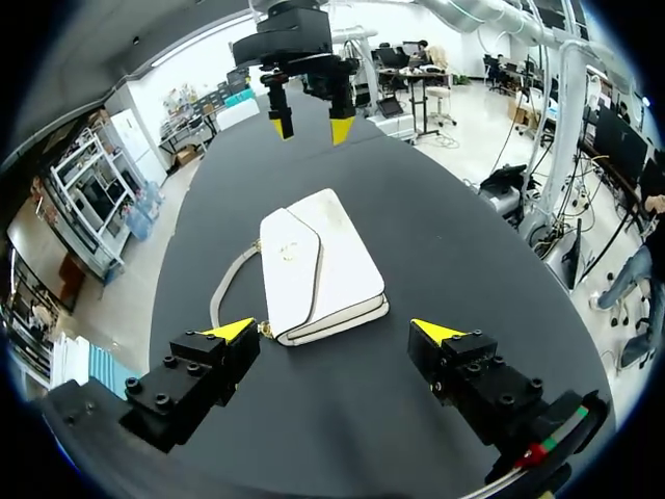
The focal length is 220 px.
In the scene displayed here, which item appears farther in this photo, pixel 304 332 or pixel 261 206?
pixel 261 206

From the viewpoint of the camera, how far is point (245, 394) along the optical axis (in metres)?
0.222

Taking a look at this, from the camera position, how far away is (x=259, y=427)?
19.0 centimetres

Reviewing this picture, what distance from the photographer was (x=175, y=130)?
152.12 inches

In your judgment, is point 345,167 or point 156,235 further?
point 156,235

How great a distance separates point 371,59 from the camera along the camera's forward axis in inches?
59.64

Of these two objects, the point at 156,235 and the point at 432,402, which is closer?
the point at 432,402

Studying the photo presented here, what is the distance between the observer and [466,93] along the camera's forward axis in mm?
3318

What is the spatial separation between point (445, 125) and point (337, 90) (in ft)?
9.497

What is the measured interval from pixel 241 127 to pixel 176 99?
16.694ft

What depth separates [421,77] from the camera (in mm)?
1532

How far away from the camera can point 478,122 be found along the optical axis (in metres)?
2.267

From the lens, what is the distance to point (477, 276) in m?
0.254

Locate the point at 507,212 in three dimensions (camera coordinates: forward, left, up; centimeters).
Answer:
(88.9, -93.4, 18.6)

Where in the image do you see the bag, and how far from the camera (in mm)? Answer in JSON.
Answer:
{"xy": [317, 265], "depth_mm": 255}

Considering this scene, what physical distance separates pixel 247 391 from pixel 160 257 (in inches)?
100.84

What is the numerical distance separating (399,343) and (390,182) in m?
0.310

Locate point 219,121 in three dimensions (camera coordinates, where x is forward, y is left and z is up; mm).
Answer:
(1269, 828, 928)
